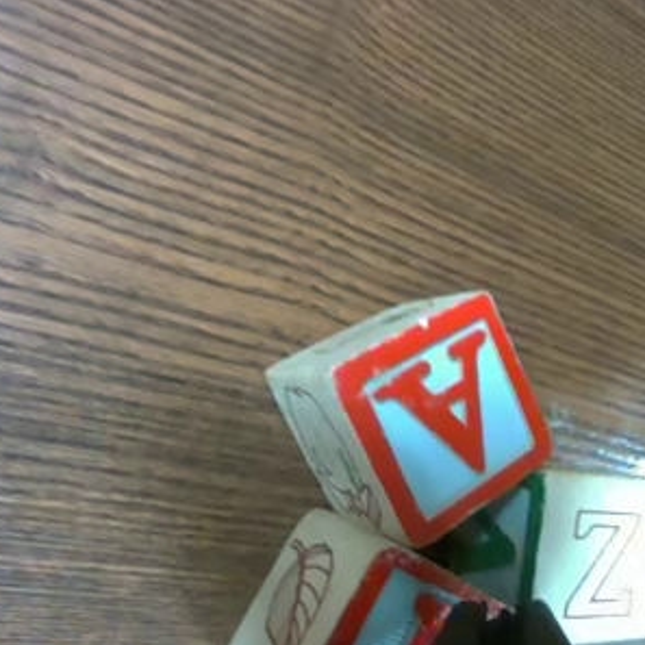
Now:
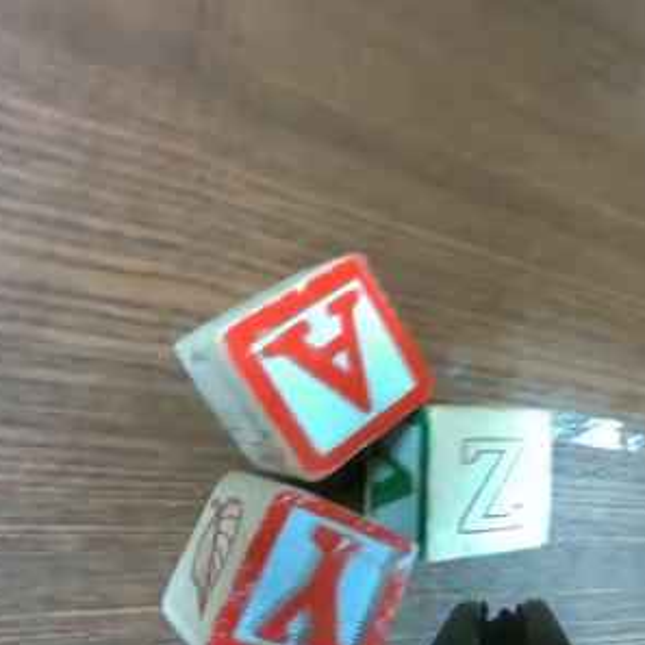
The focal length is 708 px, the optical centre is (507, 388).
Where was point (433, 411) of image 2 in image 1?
[547, 476]
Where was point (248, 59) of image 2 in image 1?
[377, 64]
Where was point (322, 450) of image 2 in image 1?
[428, 513]
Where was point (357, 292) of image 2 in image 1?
[482, 334]
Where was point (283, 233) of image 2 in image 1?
[393, 256]
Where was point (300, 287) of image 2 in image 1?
[424, 323]
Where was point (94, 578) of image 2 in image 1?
[149, 628]
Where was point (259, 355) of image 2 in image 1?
[371, 397]
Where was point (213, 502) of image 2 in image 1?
[293, 547]
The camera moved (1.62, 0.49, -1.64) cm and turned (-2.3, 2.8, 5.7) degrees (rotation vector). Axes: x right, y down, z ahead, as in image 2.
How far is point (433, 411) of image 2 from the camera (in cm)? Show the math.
Match in image 1: (547, 476)
Lens distortion: small
With the camera's turn undone = (547, 476) rotated by (2.3, -2.8, -5.7) degrees = (519, 445)
Disparity in x = 519 − 433 = 86 px
Pixels from centre = 519 − 507 = 12 px
Depth = (focal length × move right − pixels from centre × move ahead) / disparity = (708 × 1.62 − 12 × (-1.64)) / 86 = (1146.96 − (-19.68)) / 86 = 1166.64 / 86 = 13.6 cm
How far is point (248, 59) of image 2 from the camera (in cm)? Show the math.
Match in image 1: (377, 64)
Lens distortion: small
With the camera's turn undone = (377, 64) rotated by (2.3, -2.8, -5.7) degrees = (304, 42)
Disparity in x = 304 − 248 = 56 px
Pixels from centre = 304 − 507 = -203 px
Depth = (focal length × move right − pixels from centre × move ahead) / disparity = (708 × 1.62 − (-203) × (-1.64)) / 56 = (1146.96 − 332.92) / 56 = 814.04 / 56 = 14.5 cm
